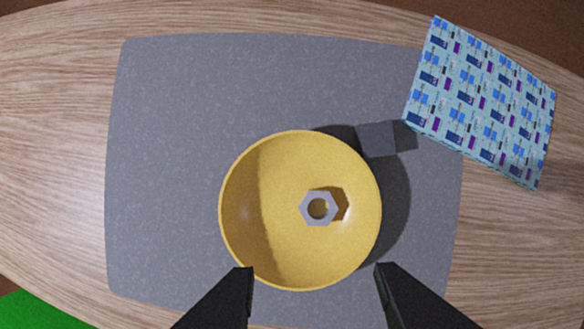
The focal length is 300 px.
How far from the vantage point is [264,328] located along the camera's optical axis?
0.345 metres

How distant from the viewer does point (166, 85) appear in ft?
1.147

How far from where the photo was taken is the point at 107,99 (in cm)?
35.3

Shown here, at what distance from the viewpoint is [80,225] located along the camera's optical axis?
35.4 cm

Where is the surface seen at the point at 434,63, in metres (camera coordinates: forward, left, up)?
(0.324, -0.177, 0.125)

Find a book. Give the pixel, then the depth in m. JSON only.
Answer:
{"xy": [480, 104], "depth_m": 0.322}

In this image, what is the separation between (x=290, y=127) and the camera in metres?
0.344

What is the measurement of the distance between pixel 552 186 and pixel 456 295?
22.8 centimetres

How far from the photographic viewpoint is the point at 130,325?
0.351 meters

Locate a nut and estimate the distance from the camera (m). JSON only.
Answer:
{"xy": [322, 218], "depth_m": 0.319}

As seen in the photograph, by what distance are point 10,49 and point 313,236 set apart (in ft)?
2.157

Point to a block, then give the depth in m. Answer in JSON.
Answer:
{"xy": [374, 139], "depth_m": 0.305}

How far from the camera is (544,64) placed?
0.332 meters

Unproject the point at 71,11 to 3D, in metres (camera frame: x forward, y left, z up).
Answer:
(0.357, 0.374, 0.259)

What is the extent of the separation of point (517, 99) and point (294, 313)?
417 mm

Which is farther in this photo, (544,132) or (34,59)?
(34,59)

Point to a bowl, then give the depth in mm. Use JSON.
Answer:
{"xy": [276, 220], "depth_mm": 340}

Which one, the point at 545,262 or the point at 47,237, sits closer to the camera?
the point at 545,262

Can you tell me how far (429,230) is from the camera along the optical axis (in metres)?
0.338

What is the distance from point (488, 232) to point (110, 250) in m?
0.525
